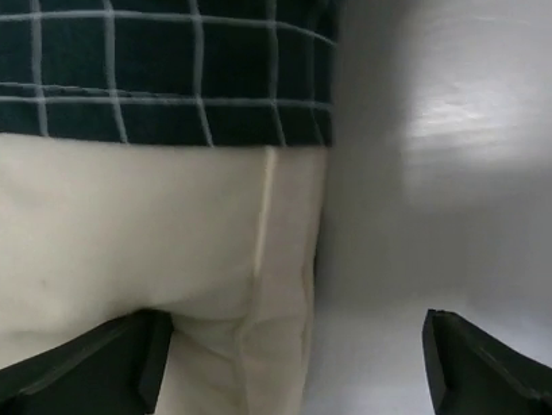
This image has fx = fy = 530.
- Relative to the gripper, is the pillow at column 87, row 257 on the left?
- Yes
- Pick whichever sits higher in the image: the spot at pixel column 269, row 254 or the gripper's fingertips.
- The spot at pixel column 269, row 254
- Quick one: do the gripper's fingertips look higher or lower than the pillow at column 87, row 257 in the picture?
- Lower
